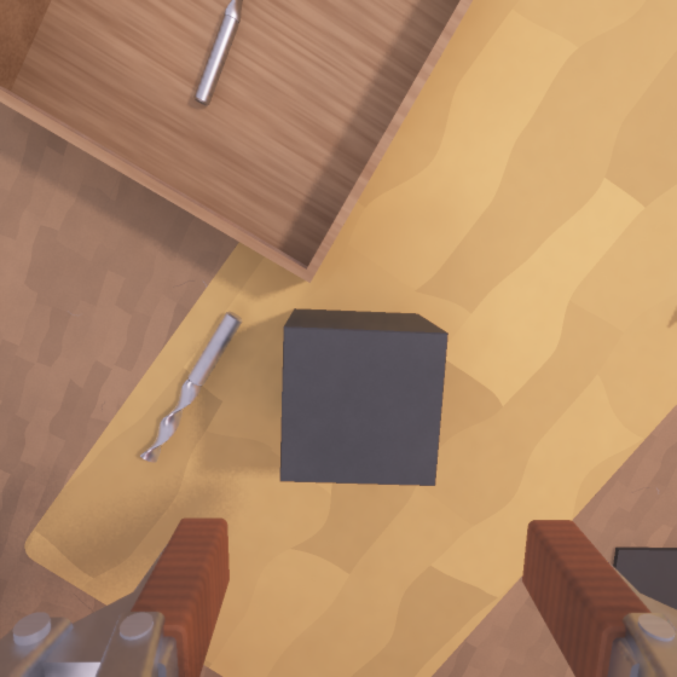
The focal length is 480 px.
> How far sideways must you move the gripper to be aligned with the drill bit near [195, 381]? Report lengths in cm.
I need to move sideways to line up with the drill bit near [195, 381], and the move is 7.1 cm to the left.
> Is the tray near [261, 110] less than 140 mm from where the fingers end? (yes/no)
No
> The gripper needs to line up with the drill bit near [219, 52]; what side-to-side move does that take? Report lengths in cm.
The side offset from the fingertips to the drill bit near [219, 52] works out to 5.4 cm to the left.
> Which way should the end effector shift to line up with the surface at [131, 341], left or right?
The surface at [131, 341] is positioned to the gripper's left.
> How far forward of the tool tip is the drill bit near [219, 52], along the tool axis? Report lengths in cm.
Along where the gripper points, the separation between its tips and the drill bit near [219, 52] is 11.8 cm.
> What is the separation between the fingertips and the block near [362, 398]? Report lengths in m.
The gap between the jaw tips and the block near [362, 398] is about 0.070 m.
